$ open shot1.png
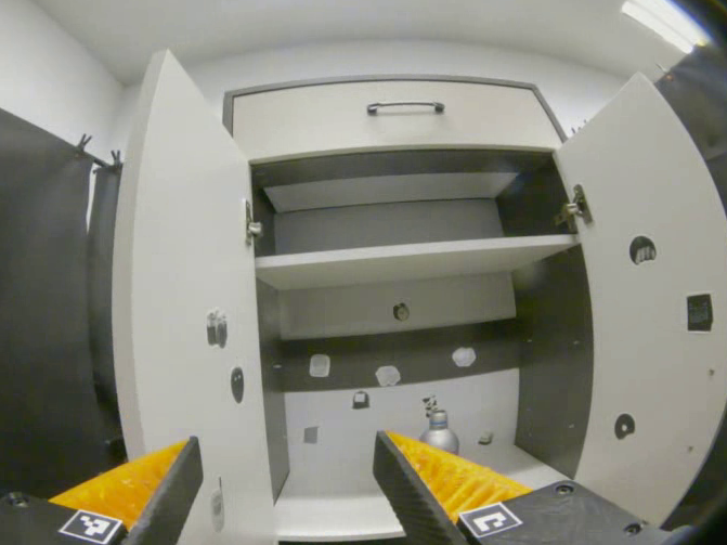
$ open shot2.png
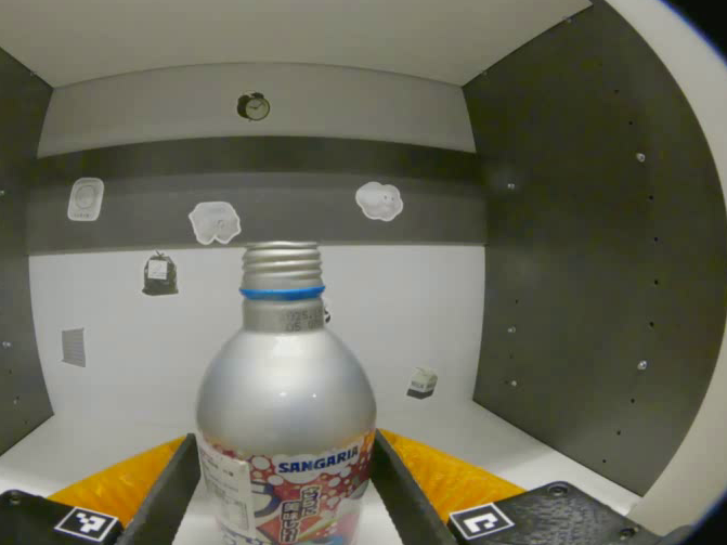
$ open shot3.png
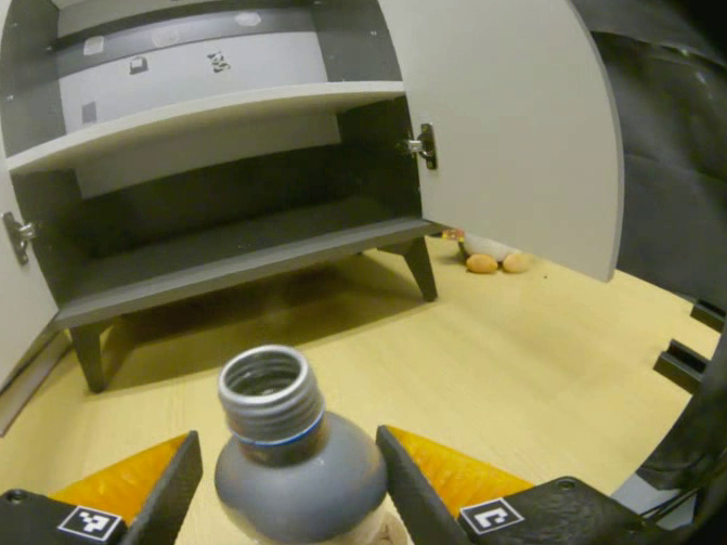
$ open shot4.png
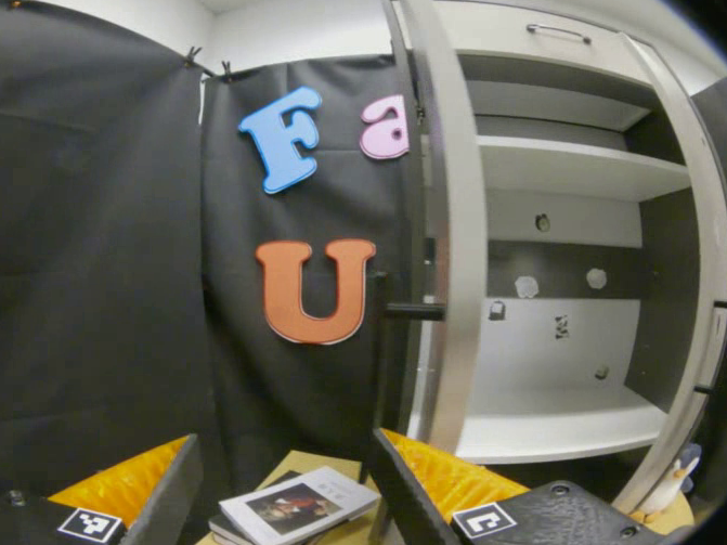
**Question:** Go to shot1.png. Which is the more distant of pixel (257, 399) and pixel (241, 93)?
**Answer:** Pixel (241, 93)

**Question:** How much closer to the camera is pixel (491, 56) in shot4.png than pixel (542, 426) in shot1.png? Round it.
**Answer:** 16 centimeters

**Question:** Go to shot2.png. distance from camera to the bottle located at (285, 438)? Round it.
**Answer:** 9 centimeters

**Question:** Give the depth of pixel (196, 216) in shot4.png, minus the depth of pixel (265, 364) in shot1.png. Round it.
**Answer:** 37 centimeters

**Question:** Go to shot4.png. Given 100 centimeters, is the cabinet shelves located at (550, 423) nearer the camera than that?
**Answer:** Yes

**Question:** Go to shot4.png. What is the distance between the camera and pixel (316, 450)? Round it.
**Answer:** 98 centimeters

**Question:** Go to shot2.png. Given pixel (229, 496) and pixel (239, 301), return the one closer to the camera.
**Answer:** Pixel (229, 496)

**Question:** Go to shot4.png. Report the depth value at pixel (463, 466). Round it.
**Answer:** 11 centimeters

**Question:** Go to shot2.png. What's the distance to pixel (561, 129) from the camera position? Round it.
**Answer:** 25 centimeters

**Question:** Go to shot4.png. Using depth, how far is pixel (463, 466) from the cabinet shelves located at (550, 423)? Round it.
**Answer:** 49 centimeters

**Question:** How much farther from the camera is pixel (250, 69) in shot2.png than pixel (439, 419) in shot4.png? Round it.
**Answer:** 14 centimeters

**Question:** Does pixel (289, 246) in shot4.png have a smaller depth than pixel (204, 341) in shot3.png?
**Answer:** No

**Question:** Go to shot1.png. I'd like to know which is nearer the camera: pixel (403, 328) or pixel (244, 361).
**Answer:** Pixel (244, 361)

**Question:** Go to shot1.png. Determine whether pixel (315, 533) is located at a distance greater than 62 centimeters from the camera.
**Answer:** No

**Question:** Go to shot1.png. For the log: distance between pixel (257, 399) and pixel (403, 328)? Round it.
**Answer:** 37 centimeters

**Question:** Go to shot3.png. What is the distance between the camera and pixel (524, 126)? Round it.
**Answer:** 24 centimeters

